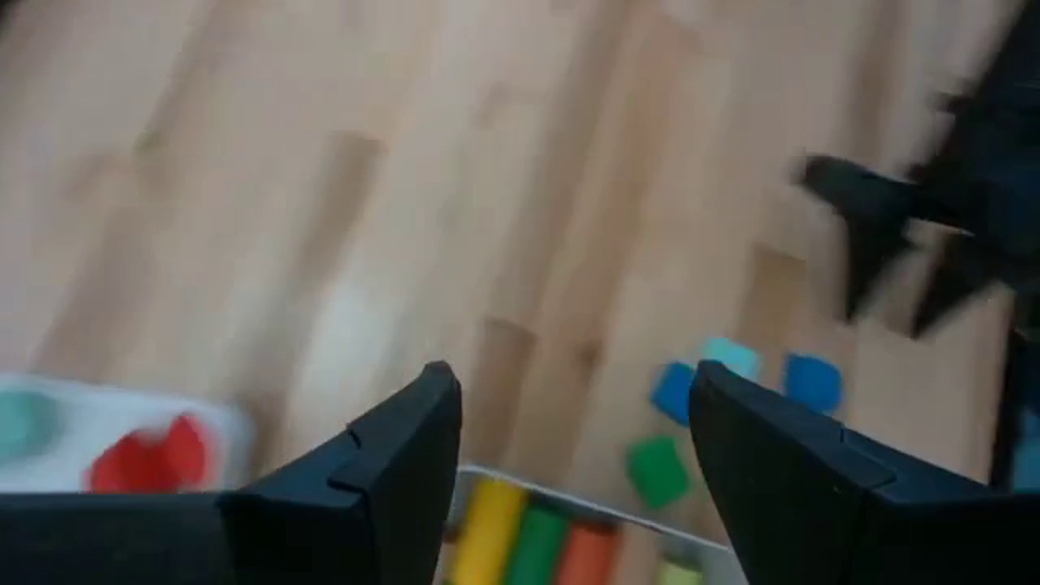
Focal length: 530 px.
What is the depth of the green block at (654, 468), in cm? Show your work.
Physical size ≈ 4.0 cm
Edges: (643, 440), (669, 502)
Size in the image = √((669 − 643)² + (502 − 440)²) = 67 px
Depth = focal length × physical size ÷ size in the image = 530 × 4.0 ÷ 67 = 31.6 cm
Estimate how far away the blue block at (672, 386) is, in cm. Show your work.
Physical size ≈ 3.4 cm
Edges: (669, 416), (676, 363)
Size in the image = √((676 − 669)² + (416 − 363)²) = 53 px
Depth = focal length × physical size ÷ size in the image = 530 × 3.4 ÷ 53 = 34.0 cm
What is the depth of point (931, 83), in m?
0.438
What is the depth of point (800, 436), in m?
0.071
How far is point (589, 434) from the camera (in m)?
0.338
